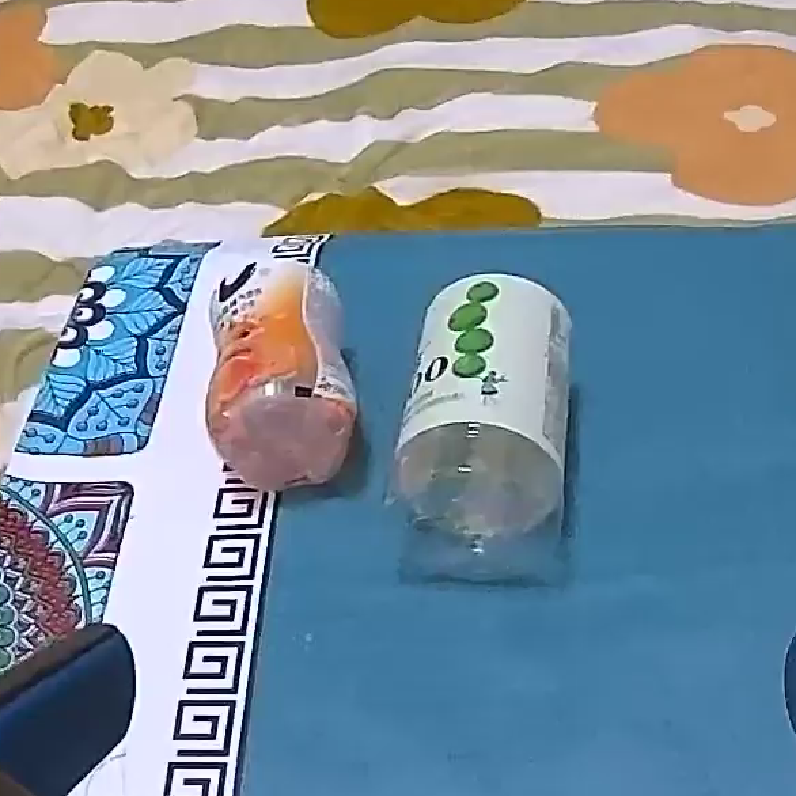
Question: If someone looks at this photo as it is, which side, right or left, should they search for the blue cloth at [683, 412]? Format: JSON
Answer: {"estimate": "right"}

Question: Would light from a torch held at the white-and-green cup at [485, 417] have to travel left or right across the picture to reach the orange cup at [280, 376]? Format: JSON
Answer: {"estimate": "left"}

Question: Suppose a hand passes sideways just in front of the lens, blocking the orange cup at [280, 376] earlier than the white-and-green cup at [485, 417]. From which side, right or left, did it enter? Format: JSON
Answer: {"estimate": "left"}

